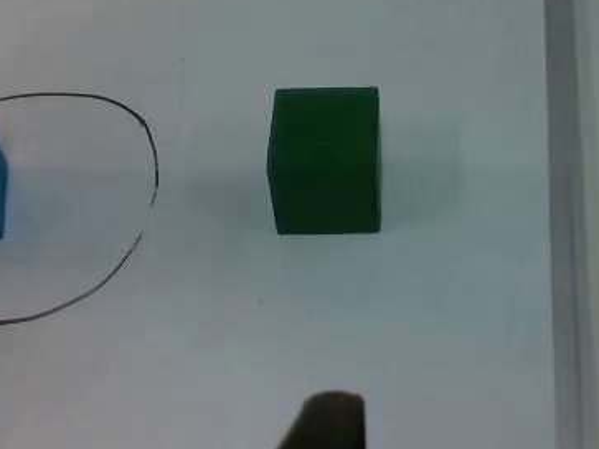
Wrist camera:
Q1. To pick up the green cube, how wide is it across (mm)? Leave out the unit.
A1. 48

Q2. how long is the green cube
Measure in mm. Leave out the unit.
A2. 67

